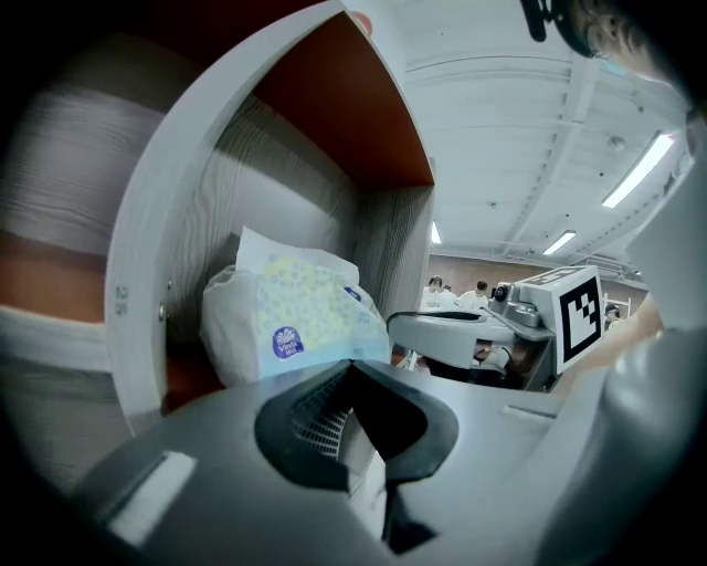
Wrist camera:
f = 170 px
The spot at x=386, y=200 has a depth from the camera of 274 mm.
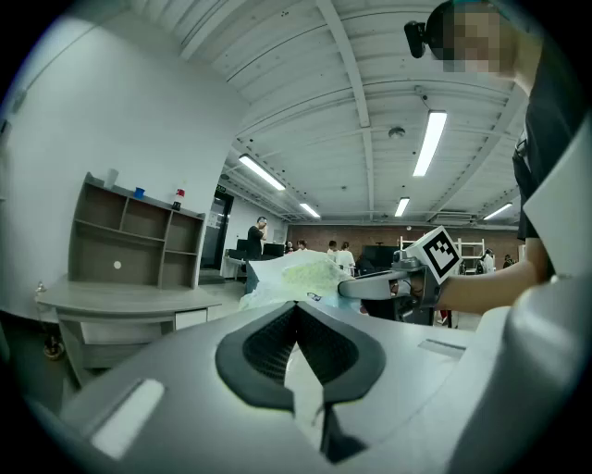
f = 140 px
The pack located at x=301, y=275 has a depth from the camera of 198 mm.
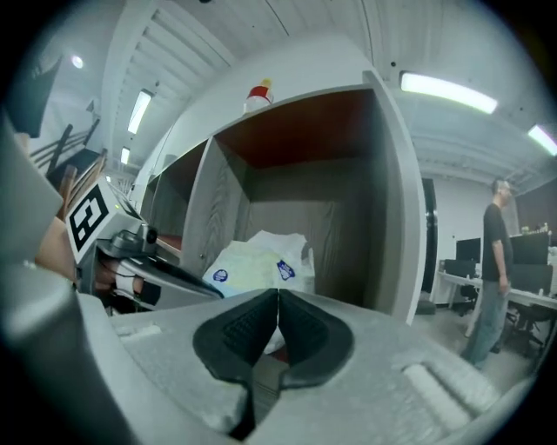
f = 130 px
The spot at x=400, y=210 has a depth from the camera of 81 mm.
